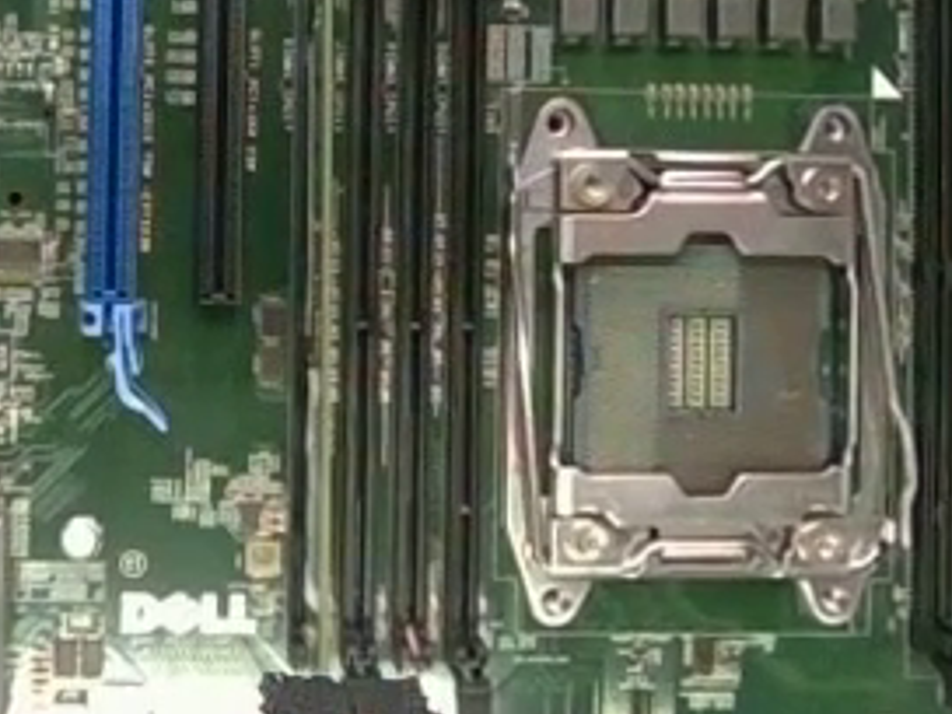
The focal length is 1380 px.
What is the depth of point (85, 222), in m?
0.266
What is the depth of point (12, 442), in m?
0.270
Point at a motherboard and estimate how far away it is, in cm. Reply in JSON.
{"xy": [341, 148], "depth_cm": 27.3}
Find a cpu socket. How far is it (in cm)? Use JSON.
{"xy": [698, 358], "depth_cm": 27.3}
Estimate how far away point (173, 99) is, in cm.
27.4
